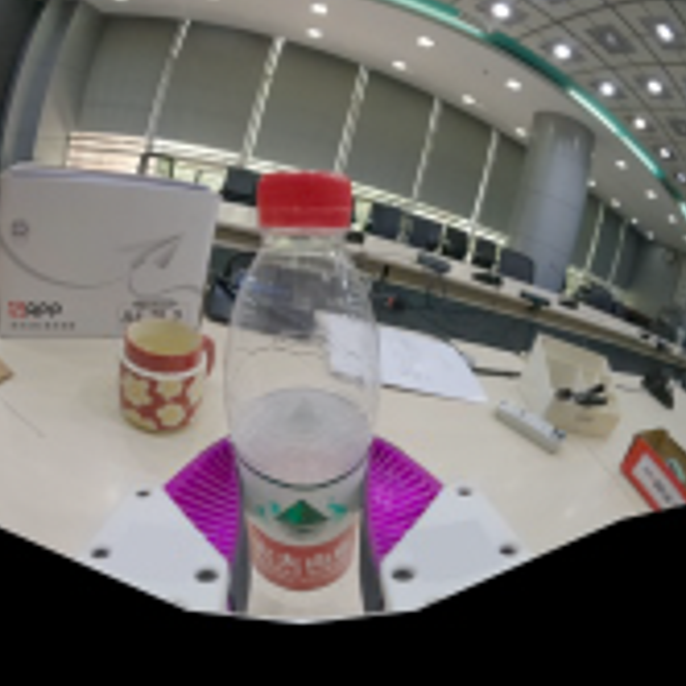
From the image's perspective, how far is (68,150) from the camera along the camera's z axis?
11.109 feet

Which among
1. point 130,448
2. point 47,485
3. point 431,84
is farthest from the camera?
point 431,84

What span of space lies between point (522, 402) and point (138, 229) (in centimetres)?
71.0

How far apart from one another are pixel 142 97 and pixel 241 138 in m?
1.59

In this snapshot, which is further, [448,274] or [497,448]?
[448,274]

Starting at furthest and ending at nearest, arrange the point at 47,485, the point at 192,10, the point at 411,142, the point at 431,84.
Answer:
the point at 411,142, the point at 431,84, the point at 192,10, the point at 47,485

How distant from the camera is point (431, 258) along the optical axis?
6.843ft

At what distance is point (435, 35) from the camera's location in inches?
102.99

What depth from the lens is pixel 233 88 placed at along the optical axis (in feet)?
12.54

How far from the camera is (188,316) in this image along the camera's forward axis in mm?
493

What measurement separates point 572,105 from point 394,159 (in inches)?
116.07

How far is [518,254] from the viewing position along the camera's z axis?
3458 millimetres

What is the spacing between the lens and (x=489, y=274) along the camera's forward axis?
2.19m

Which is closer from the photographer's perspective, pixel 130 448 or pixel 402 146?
pixel 130 448

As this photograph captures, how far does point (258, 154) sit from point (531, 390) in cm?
489.0

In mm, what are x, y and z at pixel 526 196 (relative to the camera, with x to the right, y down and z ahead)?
(2548, -1863, 4122)

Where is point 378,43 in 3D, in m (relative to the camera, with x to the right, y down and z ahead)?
(0.550, -3.559, 3.228)

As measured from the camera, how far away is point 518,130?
4.76 m

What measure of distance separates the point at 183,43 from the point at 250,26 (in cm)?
95.8

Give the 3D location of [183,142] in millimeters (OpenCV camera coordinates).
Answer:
(-2122, -2678, 3987)

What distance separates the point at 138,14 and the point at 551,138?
5.91 m

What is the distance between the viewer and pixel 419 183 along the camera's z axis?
5331 mm
